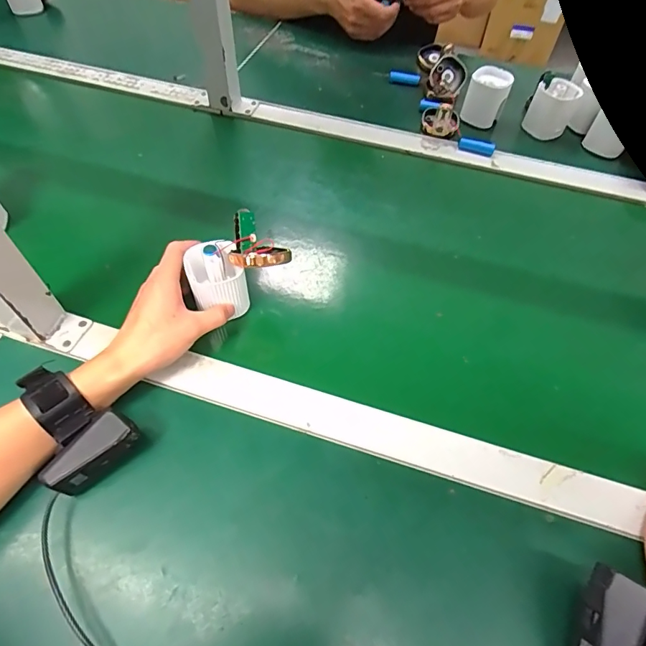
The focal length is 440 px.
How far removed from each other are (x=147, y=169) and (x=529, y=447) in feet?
1.973

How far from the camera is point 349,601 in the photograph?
313mm

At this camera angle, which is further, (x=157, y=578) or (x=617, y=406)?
(x=617, y=406)

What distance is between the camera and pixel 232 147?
0.657 meters

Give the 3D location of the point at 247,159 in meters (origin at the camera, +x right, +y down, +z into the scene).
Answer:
(-0.110, -0.240, 0.640)

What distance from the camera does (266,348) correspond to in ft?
1.639

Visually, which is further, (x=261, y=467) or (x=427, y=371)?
(x=427, y=371)

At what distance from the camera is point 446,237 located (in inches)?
21.07

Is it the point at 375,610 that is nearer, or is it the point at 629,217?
the point at 375,610

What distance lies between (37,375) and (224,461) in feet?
0.533

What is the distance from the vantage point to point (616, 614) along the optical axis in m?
0.276

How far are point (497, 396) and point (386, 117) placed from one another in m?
0.496

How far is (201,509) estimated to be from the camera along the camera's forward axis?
348 mm

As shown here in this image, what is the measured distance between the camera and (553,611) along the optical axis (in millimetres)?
321

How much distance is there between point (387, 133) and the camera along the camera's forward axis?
660mm

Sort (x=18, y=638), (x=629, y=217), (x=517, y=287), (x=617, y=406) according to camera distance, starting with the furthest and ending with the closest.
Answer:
(x=629, y=217) > (x=517, y=287) > (x=617, y=406) > (x=18, y=638)

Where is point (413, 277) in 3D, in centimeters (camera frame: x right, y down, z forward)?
(10.4, -5.2, 50.2)

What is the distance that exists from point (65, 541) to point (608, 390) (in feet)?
1.618

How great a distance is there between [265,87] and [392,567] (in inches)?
29.18

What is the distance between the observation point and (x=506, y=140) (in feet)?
2.288

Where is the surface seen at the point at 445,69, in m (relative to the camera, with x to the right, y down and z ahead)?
(0.198, -0.411, 0.705)

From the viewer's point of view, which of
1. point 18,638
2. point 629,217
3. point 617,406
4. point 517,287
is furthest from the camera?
point 629,217

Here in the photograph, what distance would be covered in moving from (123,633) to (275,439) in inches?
6.61
